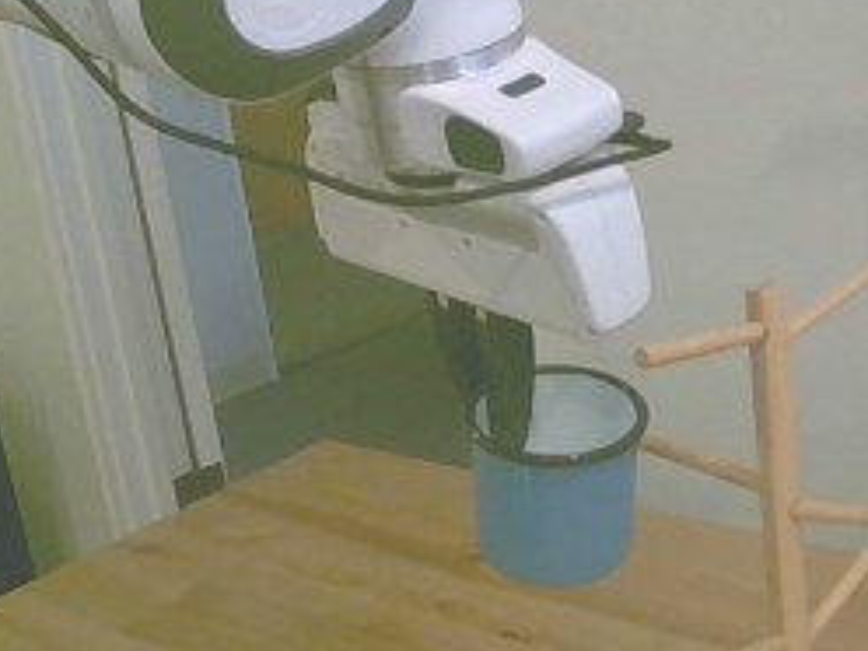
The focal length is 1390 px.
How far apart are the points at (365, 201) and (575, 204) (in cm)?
14.5
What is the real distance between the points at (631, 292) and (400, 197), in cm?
13.0
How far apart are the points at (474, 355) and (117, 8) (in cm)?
24.6
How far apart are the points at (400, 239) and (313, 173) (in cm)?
6.6
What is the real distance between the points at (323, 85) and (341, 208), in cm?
6.1
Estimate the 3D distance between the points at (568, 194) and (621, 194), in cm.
2.7
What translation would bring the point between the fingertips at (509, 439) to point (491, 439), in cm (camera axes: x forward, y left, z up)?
-0.9, 0.9, 0.1
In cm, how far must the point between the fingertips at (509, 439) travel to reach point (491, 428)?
1.7
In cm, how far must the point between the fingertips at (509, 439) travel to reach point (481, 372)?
4.8
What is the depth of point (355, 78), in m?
0.590
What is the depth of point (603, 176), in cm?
58.0
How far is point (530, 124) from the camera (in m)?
0.560
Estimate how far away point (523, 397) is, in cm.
69.1
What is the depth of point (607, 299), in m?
0.583
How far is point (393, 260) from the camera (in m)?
0.678
